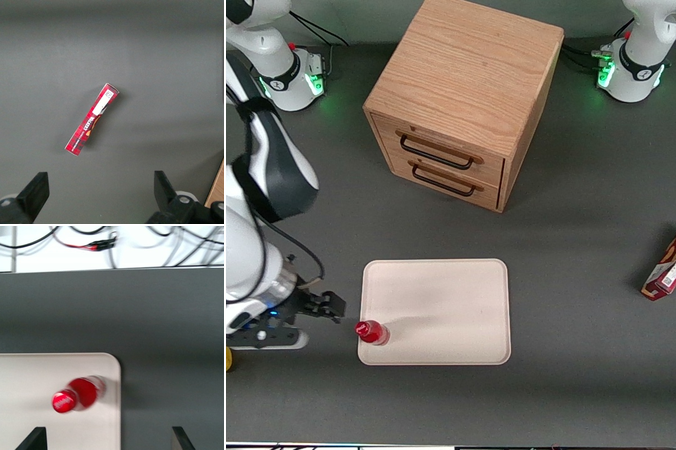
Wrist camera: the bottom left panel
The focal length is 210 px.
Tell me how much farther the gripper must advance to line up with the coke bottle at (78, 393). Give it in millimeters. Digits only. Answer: 126
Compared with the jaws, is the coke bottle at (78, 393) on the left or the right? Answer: left
